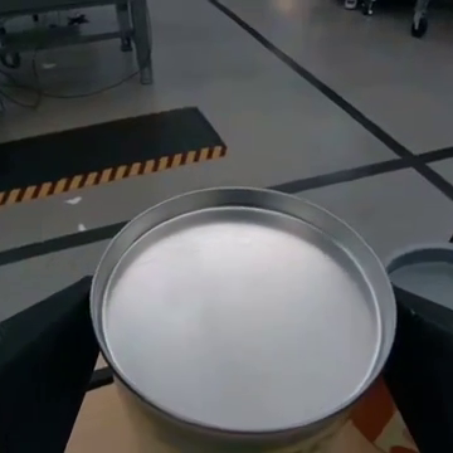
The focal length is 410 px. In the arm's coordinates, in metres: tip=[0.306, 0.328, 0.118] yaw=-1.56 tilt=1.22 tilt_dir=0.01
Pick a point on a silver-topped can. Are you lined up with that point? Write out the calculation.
Silver-topped can: at (242, 302)
Going straight down, the gripper lands at: (242, 302)
Gap right in the image ≈ -0.002 m
Gap up in the image ≈ -0.009 m
Image right, in the arm's axes = (cos(yaw), sin(yaw)) = (cos(-1.56), sin(-1.56)) = (0.011, -1.000)
Image up, in the arm's axes = (-sin(yaw), cos(yaw)) = (1.000, 0.011)
Move = gap right × image right + gap up × image up = -0.002 × (0.011, -1.000) + (-0.009) × (1.000, 0.011) = (-0.009, 0.002) m
New position = tip + move = (0.306, 0.328) + (-0.009, 0.002) = (0.297, 0.330) m
Distance to move = √((-0.009)² + 0.002²) = 0.009 m
Lined up (within 0.02 m)? 0.009 < 0.02, so yes
